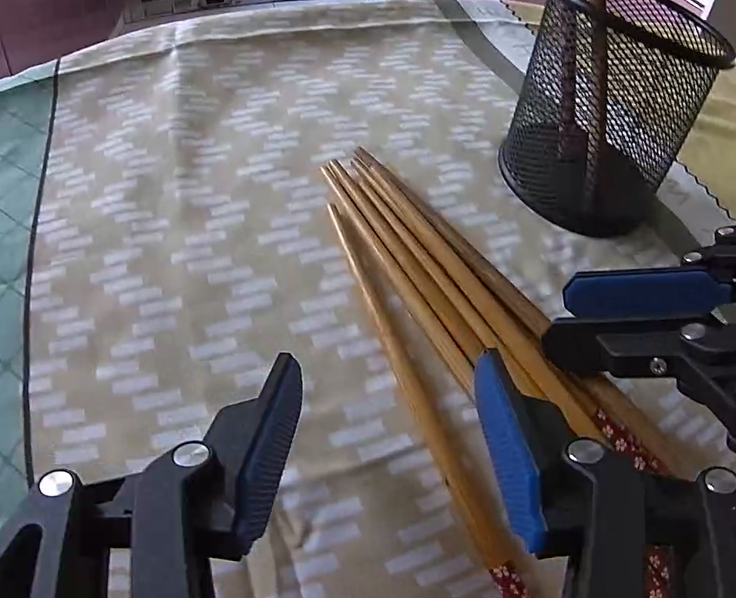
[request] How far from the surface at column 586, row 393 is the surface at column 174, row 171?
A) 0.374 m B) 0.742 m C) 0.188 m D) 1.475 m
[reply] C)
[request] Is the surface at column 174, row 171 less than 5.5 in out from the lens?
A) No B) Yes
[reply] A)
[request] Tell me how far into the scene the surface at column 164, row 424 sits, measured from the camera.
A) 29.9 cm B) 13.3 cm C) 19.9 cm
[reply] B)
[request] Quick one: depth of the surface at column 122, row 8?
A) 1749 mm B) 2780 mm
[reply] A)
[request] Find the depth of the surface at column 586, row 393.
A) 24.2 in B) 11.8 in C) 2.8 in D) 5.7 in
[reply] D)
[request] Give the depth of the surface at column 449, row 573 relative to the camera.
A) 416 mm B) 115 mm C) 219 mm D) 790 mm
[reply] B)
